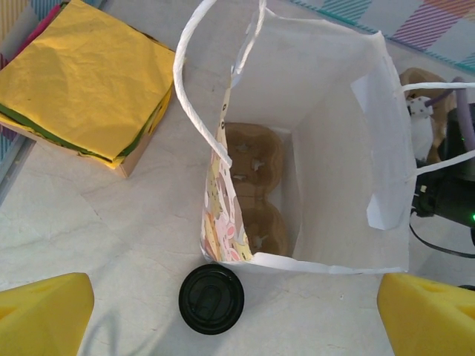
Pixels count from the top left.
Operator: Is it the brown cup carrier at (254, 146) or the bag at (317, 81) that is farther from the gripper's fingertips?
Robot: the brown cup carrier
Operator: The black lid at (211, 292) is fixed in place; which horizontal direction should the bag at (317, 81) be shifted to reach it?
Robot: left
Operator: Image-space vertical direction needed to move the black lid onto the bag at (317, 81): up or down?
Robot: up
